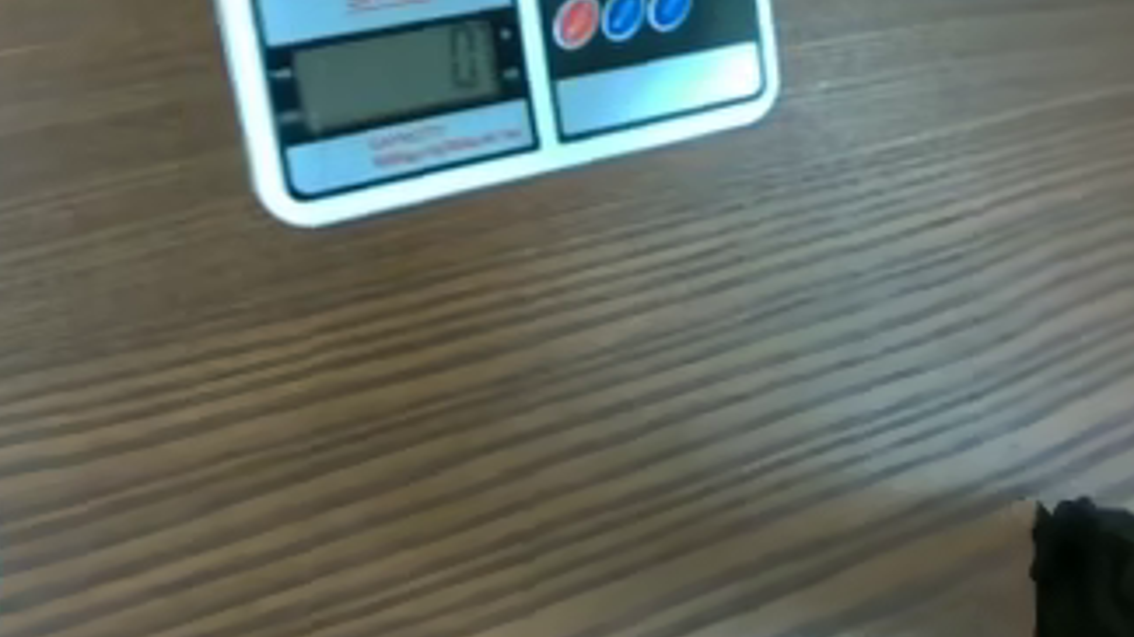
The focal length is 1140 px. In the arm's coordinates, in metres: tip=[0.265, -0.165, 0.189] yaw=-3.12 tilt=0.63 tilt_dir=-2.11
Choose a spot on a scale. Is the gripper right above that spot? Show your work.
Scale: at (491, 5)
Spot straight below the gripper: (235, 336)
Gap right in the image ≈ 0.059 m
Gap up in the image ≈ 0.086 m
Image right, in the arm's axes = (cos(yaw), sin(yaw)) = (cos(-3.12), sin(-3.12)) = (-1.000, -0.022)
Image up, in the arm's axes = (-sin(yaw), cos(yaw)) = (0.022, -1.000)
Move = gap right * image right + gap up * image up = 0.059 * (-1.000, -0.022) + 0.086 * (0.022, -1.000) = (-0.057, -0.087) m
New position = tip + move = (0.265, -0.165) + (-0.057, -0.087) = (0.208, -0.252) m
Length of the move = sqrt((-0.057)^2 + (-0.087)^2) = 0.104 m
Lined up (within 0.02 m)? 0.104 >= 0.02, so no
